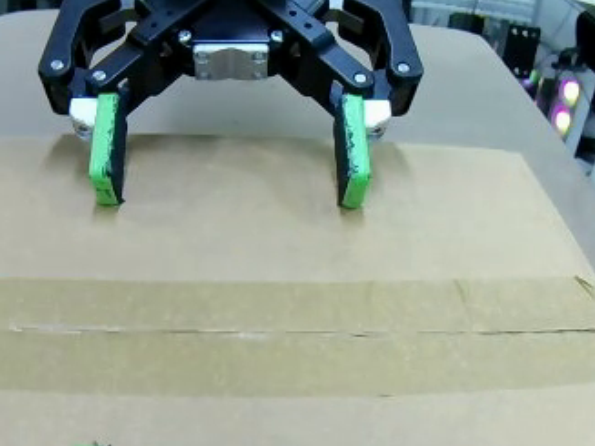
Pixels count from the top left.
Quick one: depth of the surface at x=453, y=91? Roughly is fine. Answer: 62 cm
Tell me if the surface at x=370, y=44 is farther away than the surface at x=292, y=379. Answer: Yes
Tell me if the surface at x=39, y=275 is nearer to the camera than 14 cm. Answer: No
What's the depth of the surface at x=151, y=334 in this frame? Roughly is fine. Answer: 19 cm
depth of the surface at x=252, y=177
Roughly is fine. Answer: 27 cm
How far back from the lens is the surface at x=570, y=51? Roughly is fine. Answer: 206 cm
need distance the surface at x=292, y=379 to the surface at x=453, y=91
Roughly is fine. Answer: 50 cm
